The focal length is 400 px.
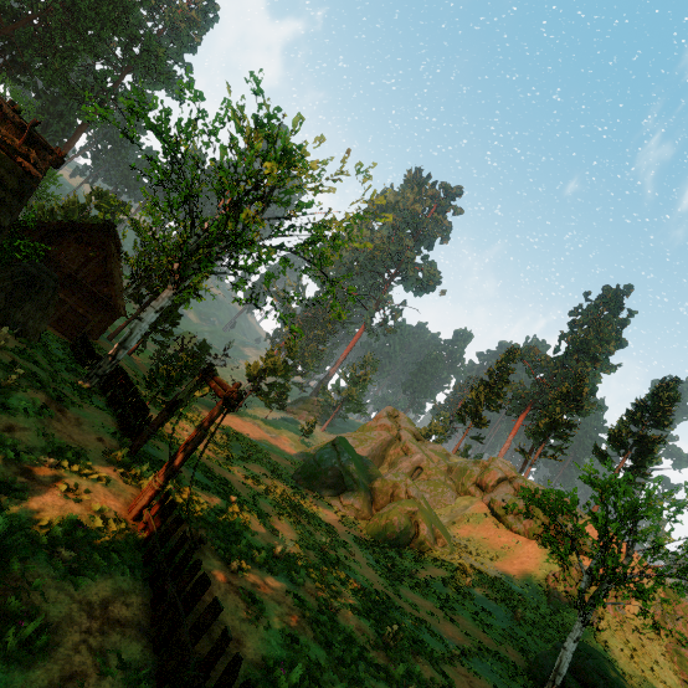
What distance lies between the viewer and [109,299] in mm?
29066

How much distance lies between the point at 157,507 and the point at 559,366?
68.4m

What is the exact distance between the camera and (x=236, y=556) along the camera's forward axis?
10941 millimetres

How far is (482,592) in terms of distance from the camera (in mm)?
22911

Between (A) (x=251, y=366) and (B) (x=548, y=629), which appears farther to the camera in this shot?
(A) (x=251, y=366)

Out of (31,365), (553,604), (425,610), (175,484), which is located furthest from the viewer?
(553,604)

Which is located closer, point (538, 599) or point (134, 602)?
point (134, 602)

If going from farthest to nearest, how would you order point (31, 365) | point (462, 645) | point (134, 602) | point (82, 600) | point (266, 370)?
point (266, 370) → point (462, 645) → point (31, 365) → point (134, 602) → point (82, 600)

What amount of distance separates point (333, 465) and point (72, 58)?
67.0 m

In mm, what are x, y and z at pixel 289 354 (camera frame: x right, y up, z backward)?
(-6785, -1396, -50107)

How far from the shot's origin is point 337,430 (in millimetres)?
76082

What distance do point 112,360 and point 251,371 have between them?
30.5 m

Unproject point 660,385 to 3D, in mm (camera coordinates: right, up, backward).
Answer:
(31434, -4186, -39344)

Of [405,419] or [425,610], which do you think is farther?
[405,419]

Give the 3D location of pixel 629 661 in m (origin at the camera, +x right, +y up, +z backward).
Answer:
(17.06, -19.00, -23.50)

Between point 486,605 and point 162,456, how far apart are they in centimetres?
1920

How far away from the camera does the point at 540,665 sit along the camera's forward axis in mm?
16808

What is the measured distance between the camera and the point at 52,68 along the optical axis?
5514cm

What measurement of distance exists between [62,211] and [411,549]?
51.8m

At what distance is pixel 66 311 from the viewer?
2772 cm

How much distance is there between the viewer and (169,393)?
18990 mm

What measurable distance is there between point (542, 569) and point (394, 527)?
11.8 m

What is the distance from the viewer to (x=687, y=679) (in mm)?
23216
